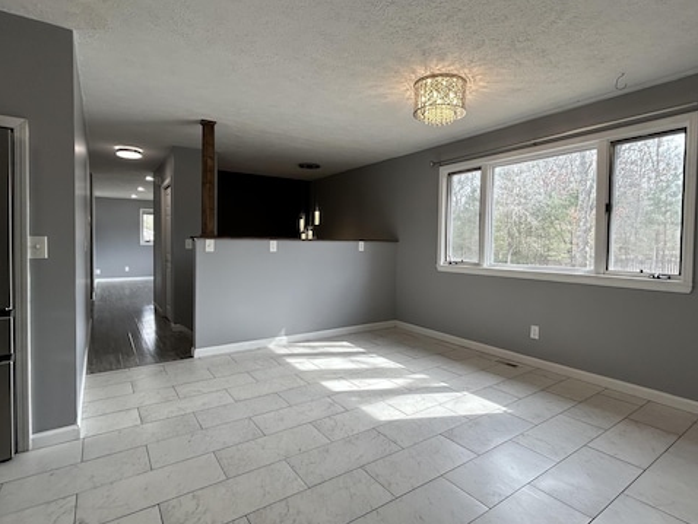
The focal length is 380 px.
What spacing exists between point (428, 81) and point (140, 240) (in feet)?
37.5

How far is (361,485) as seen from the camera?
73.8 inches

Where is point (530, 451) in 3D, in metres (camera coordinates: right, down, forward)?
(1.05, 1.09, 2.14)

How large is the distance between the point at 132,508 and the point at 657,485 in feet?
8.16

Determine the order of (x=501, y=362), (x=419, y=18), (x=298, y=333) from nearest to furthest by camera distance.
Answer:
(x=419, y=18) → (x=501, y=362) → (x=298, y=333)

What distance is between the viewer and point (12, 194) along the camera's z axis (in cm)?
211

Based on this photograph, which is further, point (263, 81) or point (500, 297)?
point (500, 297)

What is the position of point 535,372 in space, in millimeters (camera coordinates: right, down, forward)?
(1715, 1013, 3400)

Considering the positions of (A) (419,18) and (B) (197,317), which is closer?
(A) (419,18)

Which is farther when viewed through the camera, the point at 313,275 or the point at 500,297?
the point at 313,275

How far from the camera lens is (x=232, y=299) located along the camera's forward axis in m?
4.13

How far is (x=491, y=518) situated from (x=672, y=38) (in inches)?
110

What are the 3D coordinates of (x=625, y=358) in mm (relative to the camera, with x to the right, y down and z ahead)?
(2230, 772, 2937)

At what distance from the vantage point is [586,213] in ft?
10.5

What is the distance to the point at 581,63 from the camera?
8.02 ft

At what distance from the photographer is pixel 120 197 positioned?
11.3m

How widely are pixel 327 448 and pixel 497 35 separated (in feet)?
8.51

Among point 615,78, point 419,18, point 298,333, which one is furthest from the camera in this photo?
point 298,333

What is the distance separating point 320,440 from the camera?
90.8 inches

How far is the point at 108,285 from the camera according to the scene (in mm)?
10503

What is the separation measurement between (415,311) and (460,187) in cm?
172

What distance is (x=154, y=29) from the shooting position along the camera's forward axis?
228cm

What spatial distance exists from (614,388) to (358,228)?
4054 mm
